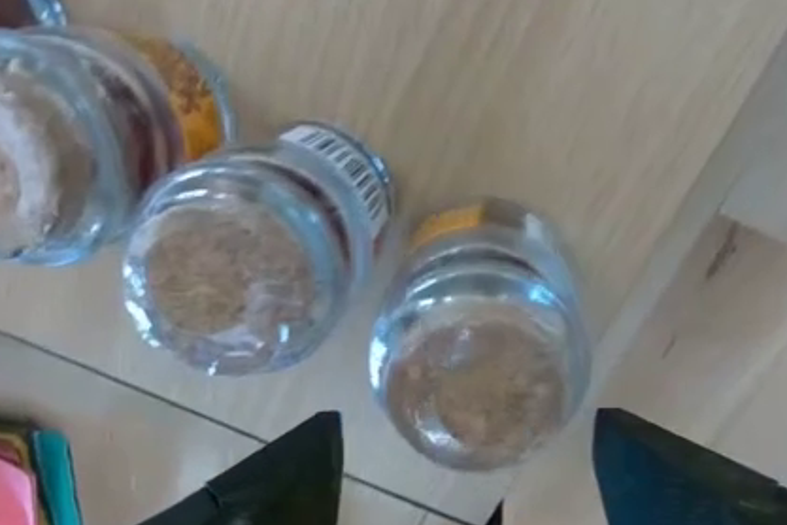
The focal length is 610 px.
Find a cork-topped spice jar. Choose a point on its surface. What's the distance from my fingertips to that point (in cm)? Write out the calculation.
Where the fingertips would meet: at (466, 436), depth ~ 11.0 cm
Cork-topped spice jar: at (48, 116), depth ~ 9.3 cm
Ahead = object depth - fingertip depth = 9.3 - 11.0 = -1.7 cm
Right of the fingertips ~ -6.5 cm
Down from the fingertips ~ -5.2 cm
Distance = sqrt(ahead**2 + right**2 + down**2) = sqrt((-1.7)**2 + (-6.5)**2 + (-5.2)**2) = 8.5 cm
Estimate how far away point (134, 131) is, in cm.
10.5
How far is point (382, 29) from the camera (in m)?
0.132
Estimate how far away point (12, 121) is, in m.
0.091
